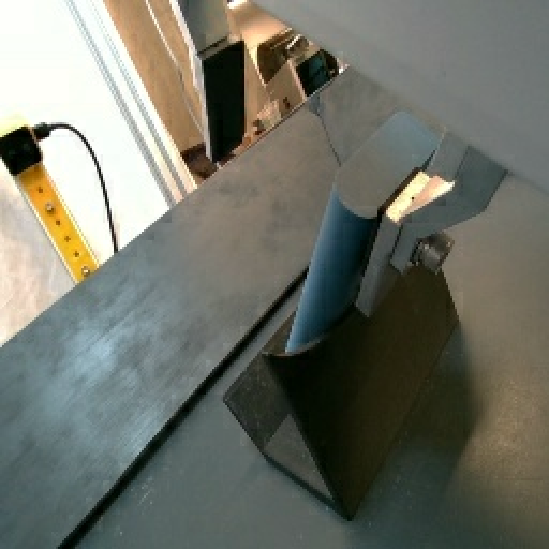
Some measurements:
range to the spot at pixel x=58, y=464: 317 mm
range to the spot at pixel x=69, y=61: 516 mm
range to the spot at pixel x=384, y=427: 172 mm
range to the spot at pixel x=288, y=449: 207 mm
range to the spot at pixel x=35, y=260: 488 mm
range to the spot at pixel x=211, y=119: 138 mm
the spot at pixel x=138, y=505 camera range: 279 mm
